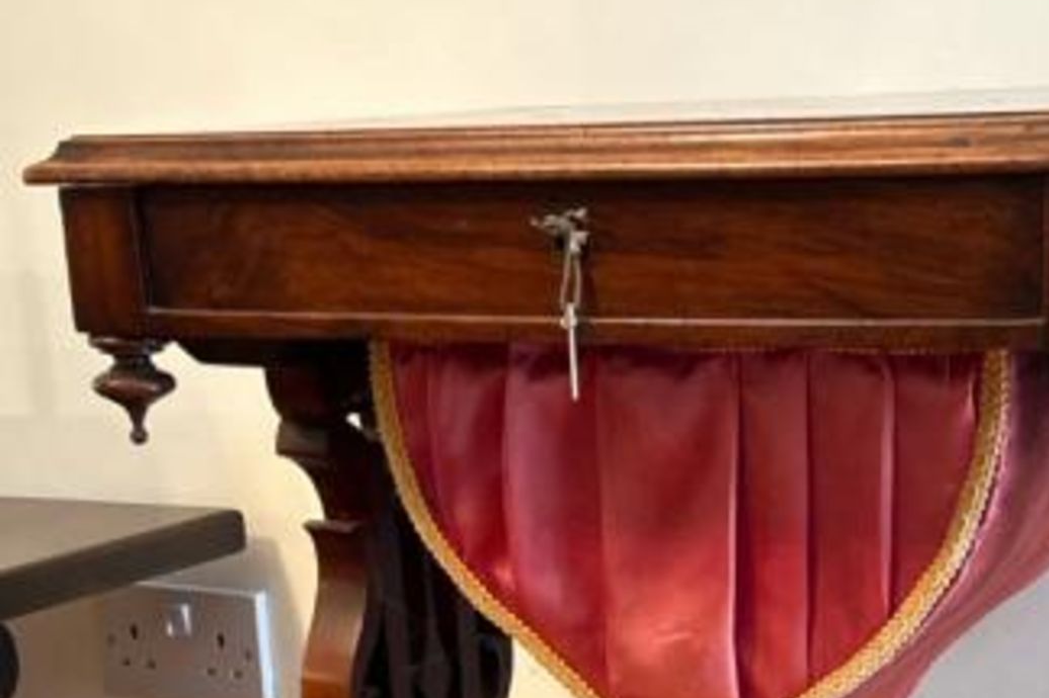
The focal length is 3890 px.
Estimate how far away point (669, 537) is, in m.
1.65
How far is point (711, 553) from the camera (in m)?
1.65
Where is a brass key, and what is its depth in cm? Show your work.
Location: (570, 279)
Endpoints: (564, 210), (576, 398)
Apparent size = sqrt((576 - 564)**2 + (398 - 210)**2) = 188 px
Actual size ~ 7.6 cm
Depth = focal length * actual size / apparent size = 3890 * 7.6 / 188 = 157.3 cm
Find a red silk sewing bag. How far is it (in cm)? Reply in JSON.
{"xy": [741, 543], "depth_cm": 164.2}
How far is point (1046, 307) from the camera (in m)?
1.50
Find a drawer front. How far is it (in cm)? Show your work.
Location: (627, 256)
Endpoints: (145, 256), (1039, 256)
Apparent size = 1039 - 145 = 894 px
Actual size ~ 36.2 cm
Depth = focal length * actual size / apparent size = 3890 * 36.2 / 894 = 157.5 cm
